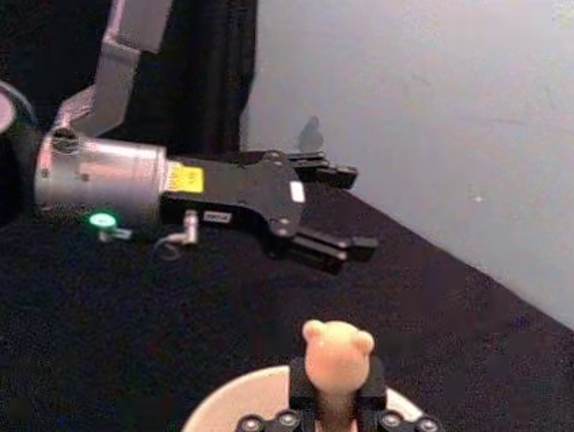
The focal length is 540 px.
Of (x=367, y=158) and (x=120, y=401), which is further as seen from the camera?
(x=367, y=158)

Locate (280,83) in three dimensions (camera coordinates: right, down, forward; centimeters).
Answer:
(-1.1, -22.7, 91.0)

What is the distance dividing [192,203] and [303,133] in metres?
0.539

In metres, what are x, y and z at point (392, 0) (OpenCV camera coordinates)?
(0.133, -0.271, 0.659)

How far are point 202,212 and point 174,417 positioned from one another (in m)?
0.137

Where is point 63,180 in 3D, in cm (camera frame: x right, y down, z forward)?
(-13.6, -2.2, 33.0)

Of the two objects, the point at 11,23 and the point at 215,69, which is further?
the point at 215,69

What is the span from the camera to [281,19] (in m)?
0.879

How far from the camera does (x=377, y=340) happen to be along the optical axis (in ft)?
1.517

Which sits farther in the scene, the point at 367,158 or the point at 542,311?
the point at 367,158

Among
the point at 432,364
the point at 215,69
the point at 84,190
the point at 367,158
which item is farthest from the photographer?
the point at 215,69

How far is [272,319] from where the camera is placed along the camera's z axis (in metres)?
0.474

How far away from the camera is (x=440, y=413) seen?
38.8cm

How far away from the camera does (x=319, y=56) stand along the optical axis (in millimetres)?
806

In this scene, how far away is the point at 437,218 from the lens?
64.5 centimetres

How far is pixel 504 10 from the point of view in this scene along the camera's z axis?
0.529m

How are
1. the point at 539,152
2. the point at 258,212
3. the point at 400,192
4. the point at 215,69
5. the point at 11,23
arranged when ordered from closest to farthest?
the point at 258,212, the point at 539,152, the point at 400,192, the point at 11,23, the point at 215,69

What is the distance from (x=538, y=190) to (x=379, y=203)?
241 mm

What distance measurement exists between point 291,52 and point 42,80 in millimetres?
404

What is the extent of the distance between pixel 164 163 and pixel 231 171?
0.047 meters

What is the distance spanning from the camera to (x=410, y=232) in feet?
2.168

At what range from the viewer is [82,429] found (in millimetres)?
344

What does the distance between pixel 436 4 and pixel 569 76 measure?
0.189 meters
